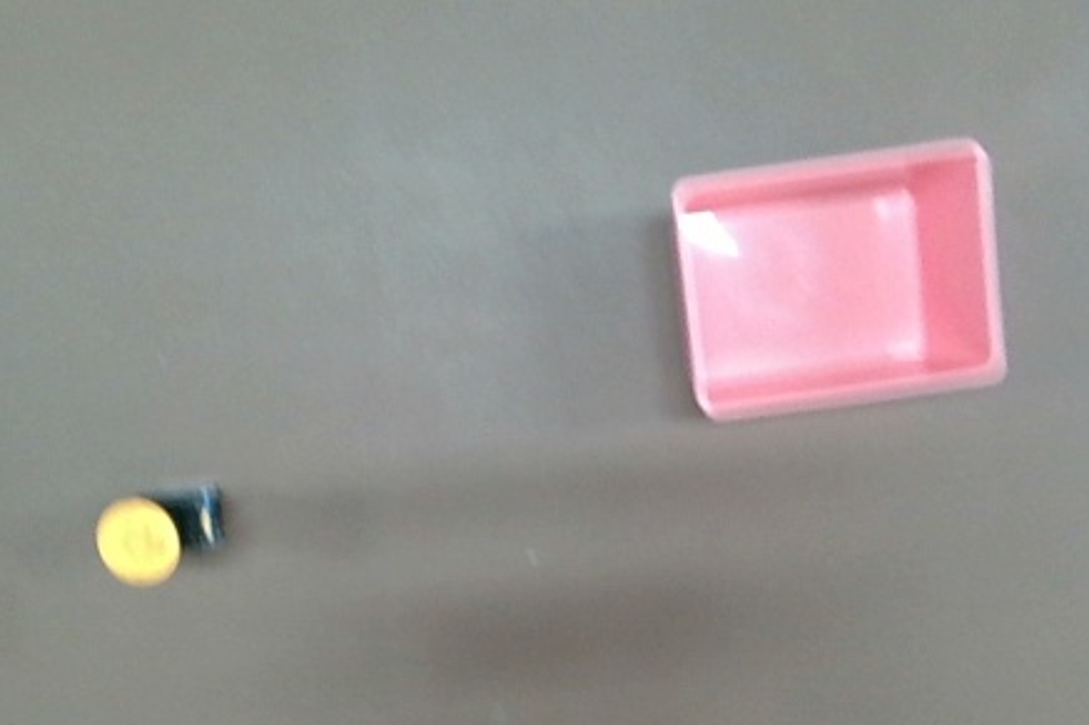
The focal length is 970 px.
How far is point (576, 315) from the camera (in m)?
0.519
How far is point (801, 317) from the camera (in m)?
0.517
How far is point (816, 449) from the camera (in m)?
0.527
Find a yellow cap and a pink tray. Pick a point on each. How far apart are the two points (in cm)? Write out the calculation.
Yellow cap: pixel (138, 539), depth ≈ 45.8 cm
Pink tray: pixel (843, 285), depth ≈ 51.4 cm
Gap in the image plane ≈ 37.8 cm
Depth gap = 51.4 - 45.8 = 5.6 cm
Distance = sqrt(gap in the image plane^2 + depth gap^2) = sqrt(37.8^2 + 5.6^2) = 38.2 cm
